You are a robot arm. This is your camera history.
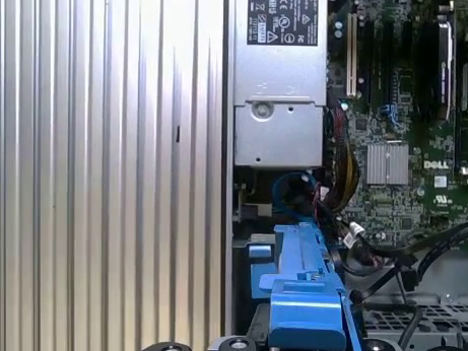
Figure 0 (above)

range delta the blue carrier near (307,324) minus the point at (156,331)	-356 millimeters
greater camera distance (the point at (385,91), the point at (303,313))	the point at (385,91)
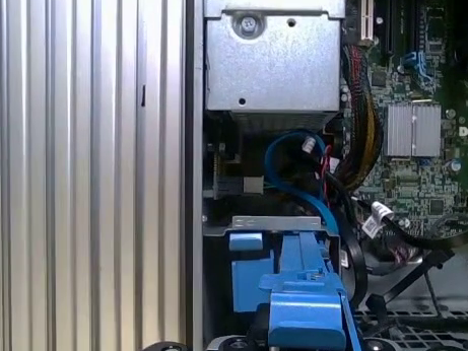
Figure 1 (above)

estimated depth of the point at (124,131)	362 millimeters
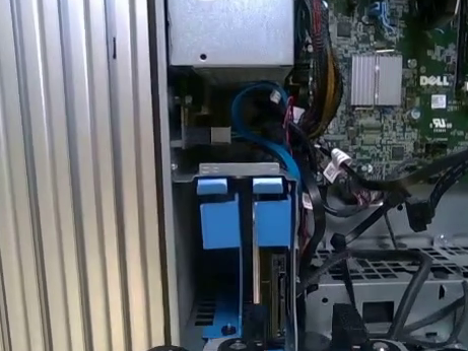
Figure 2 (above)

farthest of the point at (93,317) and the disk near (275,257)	the point at (93,317)
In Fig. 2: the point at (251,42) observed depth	204 millimeters
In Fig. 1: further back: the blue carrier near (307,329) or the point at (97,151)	the point at (97,151)
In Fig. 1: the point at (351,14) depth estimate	323 millimeters
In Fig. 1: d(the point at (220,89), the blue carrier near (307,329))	123 millimeters
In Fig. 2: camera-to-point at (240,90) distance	282 millimeters
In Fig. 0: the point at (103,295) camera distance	463 millimeters
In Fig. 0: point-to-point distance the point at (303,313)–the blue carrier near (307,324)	4 millimeters
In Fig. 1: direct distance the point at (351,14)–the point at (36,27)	270 millimeters
